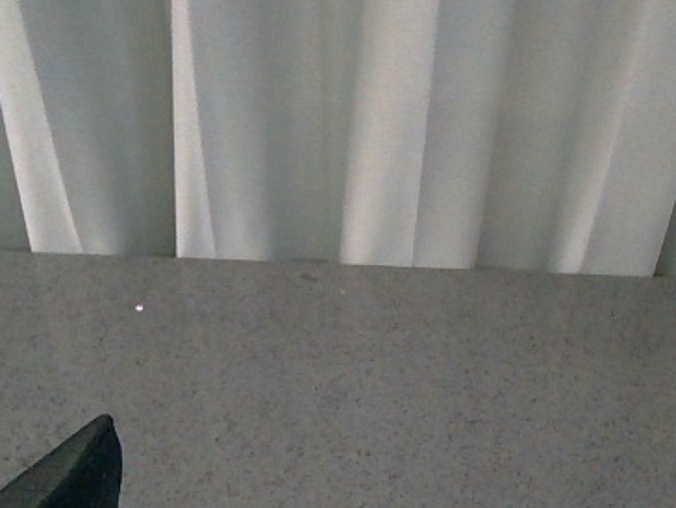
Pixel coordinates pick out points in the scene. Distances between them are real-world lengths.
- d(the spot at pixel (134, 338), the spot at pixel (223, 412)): 11.3 cm
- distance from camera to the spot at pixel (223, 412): 49.4 cm
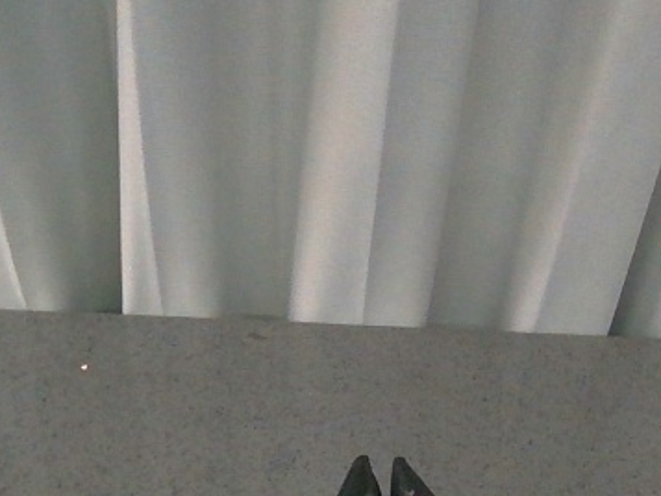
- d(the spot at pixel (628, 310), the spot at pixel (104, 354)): 45.8 cm
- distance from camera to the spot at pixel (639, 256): 64.2 cm
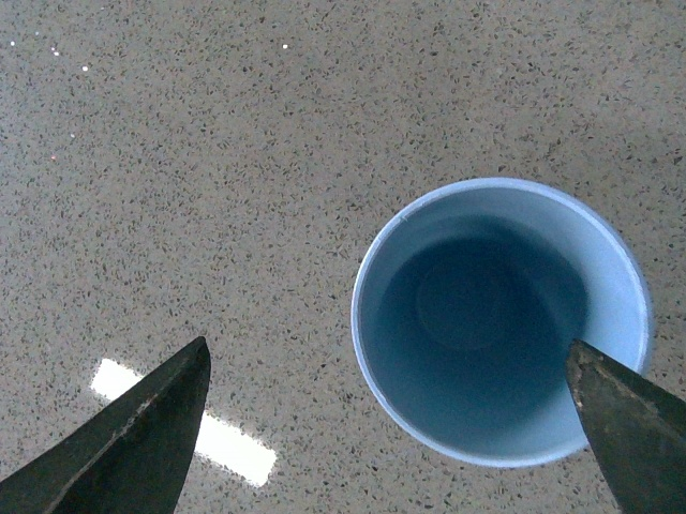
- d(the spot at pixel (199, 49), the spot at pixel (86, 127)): 8.6 cm
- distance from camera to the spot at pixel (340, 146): 23.2 cm
